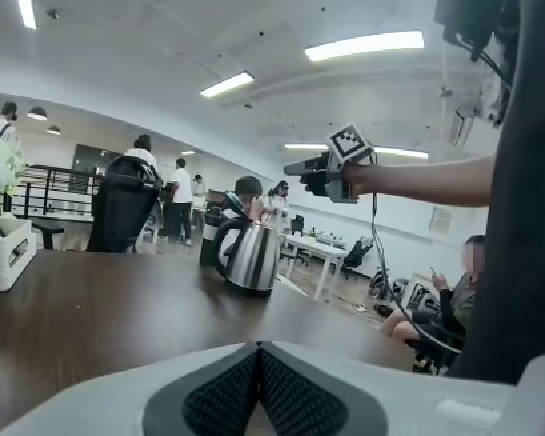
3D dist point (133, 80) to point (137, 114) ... 0.69 m
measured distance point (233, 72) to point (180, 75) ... 1.19 m
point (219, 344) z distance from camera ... 0.30 m
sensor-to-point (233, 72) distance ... 3.50 m
